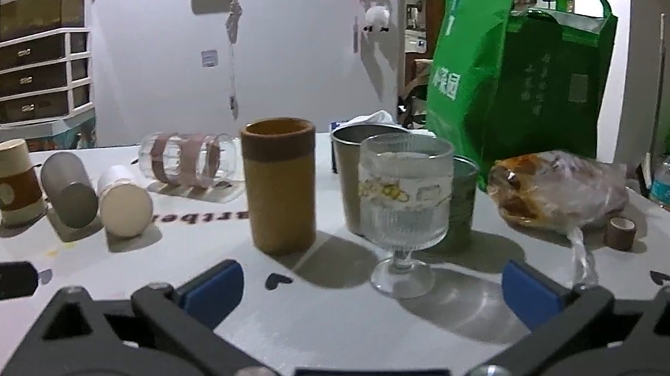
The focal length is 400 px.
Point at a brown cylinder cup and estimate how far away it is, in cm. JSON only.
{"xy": [278, 186], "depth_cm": 35.8}
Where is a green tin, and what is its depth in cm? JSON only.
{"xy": [462, 205], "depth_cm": 37.2}
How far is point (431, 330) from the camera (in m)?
0.284
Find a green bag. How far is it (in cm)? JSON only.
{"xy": [518, 82], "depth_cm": 48.7}
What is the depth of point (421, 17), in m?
3.401
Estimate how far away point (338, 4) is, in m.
1.295
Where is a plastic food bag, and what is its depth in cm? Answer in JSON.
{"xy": [556, 192], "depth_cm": 40.9}
